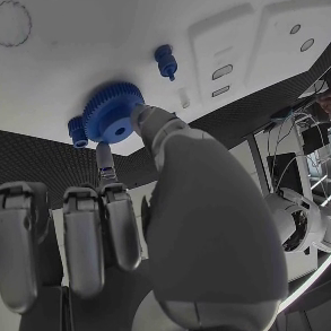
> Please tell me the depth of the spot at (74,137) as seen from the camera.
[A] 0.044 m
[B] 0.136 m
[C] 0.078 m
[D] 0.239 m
B
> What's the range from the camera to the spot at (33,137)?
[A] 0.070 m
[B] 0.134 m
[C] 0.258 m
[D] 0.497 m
B
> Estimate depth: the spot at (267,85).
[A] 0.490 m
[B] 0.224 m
B
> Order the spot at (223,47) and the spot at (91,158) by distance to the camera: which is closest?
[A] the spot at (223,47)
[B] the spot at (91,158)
A
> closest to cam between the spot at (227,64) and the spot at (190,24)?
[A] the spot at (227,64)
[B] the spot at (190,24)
B
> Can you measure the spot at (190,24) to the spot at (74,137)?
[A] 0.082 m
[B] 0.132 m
B
